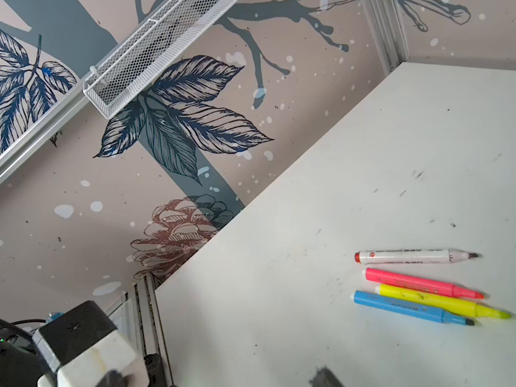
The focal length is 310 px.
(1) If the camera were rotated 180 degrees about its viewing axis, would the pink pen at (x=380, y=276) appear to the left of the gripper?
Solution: yes
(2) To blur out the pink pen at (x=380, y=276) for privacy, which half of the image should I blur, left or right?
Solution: right
